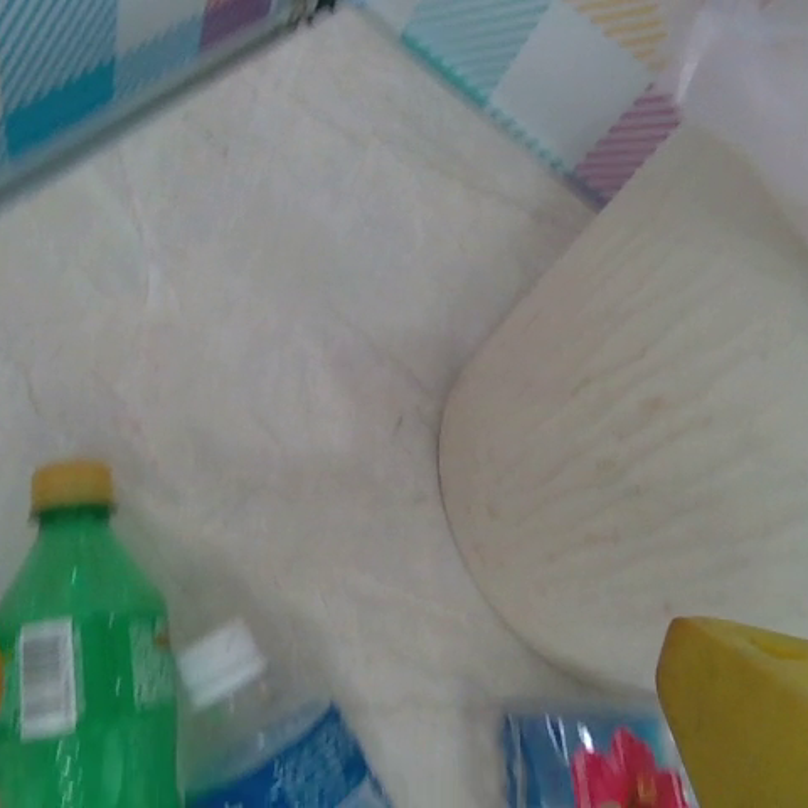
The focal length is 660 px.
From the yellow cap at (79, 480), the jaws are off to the right as seen in the photo.
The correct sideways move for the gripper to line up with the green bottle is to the left.
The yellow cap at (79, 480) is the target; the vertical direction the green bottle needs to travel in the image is up.
